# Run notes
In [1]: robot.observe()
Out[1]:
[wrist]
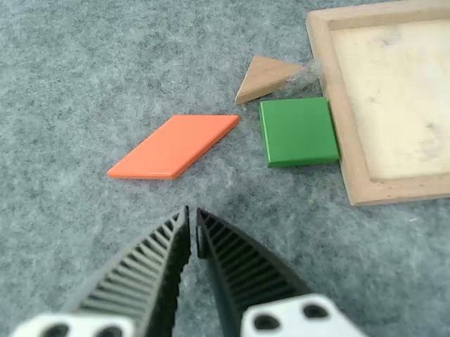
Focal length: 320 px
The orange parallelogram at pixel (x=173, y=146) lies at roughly 6.2 inches from the camera.
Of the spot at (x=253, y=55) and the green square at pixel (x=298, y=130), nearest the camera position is the green square at pixel (x=298, y=130).
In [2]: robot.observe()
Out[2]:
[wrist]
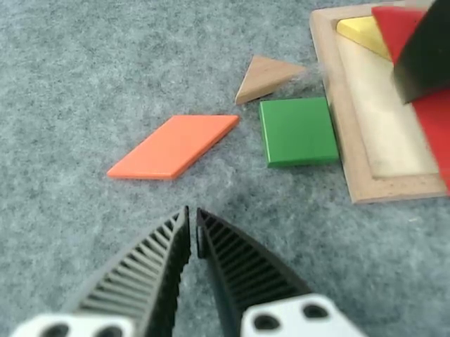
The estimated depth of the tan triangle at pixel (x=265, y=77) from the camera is 6.8 inches.
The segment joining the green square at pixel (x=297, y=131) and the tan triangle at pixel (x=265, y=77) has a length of 1.5 inches.
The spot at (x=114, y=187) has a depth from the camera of 6.2 inches.
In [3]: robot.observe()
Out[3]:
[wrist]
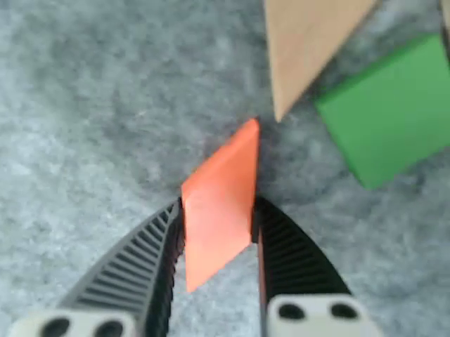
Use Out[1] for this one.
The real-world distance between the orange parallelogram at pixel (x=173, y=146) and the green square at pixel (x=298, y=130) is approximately 2.4 inches.
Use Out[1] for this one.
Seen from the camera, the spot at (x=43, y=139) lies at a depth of 6.6 inches.
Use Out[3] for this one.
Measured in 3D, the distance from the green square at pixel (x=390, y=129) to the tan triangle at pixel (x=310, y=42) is 1.5 inches.
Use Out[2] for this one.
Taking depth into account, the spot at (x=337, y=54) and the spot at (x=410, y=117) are 2.0 inches apart.
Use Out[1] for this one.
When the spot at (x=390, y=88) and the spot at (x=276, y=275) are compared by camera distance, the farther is the spot at (x=390, y=88).
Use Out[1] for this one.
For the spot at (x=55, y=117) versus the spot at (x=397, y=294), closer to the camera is the spot at (x=397, y=294).
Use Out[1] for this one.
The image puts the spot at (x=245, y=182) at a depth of 6.1 inches.
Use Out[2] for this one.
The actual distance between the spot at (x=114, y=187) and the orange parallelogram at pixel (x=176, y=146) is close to 1.4 inches.
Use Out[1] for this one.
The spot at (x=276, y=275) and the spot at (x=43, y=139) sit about 5.5 inches from each other.
